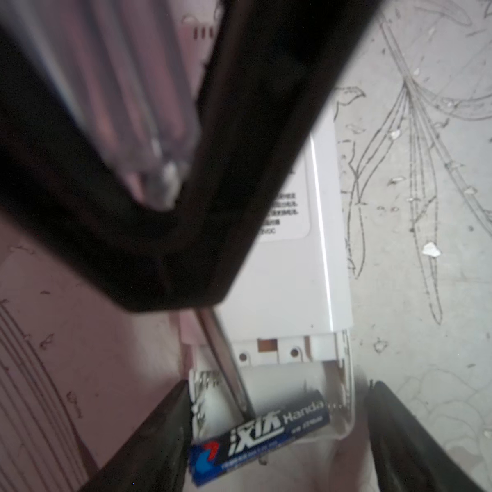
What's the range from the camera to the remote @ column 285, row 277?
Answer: 8.2 cm.
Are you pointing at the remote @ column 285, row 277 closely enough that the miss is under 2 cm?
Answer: No.
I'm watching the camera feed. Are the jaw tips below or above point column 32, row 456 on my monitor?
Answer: Above.
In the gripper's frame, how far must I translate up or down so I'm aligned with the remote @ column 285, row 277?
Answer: Up: 4.2 cm.
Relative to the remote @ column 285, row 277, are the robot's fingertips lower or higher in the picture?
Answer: Lower.
